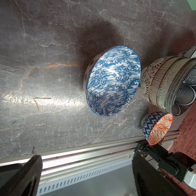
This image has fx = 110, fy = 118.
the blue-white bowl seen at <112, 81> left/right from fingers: Right: 56 mm.
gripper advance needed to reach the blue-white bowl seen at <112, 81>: 166 mm.
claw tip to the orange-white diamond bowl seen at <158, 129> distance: 418 mm.
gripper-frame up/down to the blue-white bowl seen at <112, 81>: Up: 8 mm.
